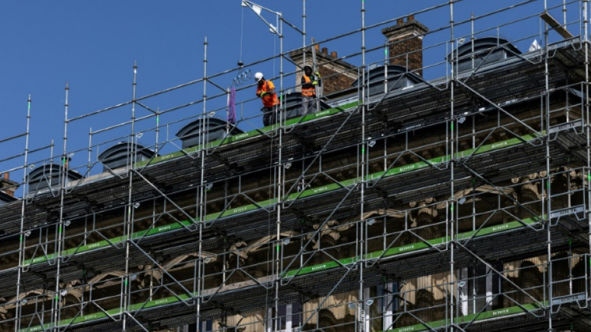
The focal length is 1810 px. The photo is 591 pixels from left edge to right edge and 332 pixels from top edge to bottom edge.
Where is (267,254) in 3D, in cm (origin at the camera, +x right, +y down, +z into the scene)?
(-78, 247, 5056)

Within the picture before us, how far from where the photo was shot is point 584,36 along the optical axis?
45.2 metres

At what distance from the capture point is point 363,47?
162ft

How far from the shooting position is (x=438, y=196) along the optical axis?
47.7 metres

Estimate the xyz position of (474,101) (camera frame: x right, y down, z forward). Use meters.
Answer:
(4.70, -1.68, 47.39)

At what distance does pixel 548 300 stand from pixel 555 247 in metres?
1.91

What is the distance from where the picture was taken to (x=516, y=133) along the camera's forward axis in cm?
4648

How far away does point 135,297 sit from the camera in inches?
2095

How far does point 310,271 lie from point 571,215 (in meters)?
7.67

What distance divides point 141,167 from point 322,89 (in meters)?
5.87

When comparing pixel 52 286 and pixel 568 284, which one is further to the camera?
pixel 52 286

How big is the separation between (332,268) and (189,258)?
6369 mm

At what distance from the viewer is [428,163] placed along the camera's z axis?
1810 inches

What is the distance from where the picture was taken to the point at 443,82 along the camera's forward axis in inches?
1870

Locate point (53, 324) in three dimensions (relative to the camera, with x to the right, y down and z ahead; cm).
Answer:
(-704, 461, 5255)

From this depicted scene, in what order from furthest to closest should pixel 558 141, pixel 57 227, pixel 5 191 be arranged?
pixel 5 191
pixel 57 227
pixel 558 141

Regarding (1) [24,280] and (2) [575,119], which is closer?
(2) [575,119]

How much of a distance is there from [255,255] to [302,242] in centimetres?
191

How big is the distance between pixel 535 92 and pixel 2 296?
19.3 meters

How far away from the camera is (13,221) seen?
56511 millimetres

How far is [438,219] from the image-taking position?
157 ft

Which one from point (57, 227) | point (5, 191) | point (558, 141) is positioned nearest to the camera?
point (558, 141)

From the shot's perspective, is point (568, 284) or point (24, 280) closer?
point (568, 284)
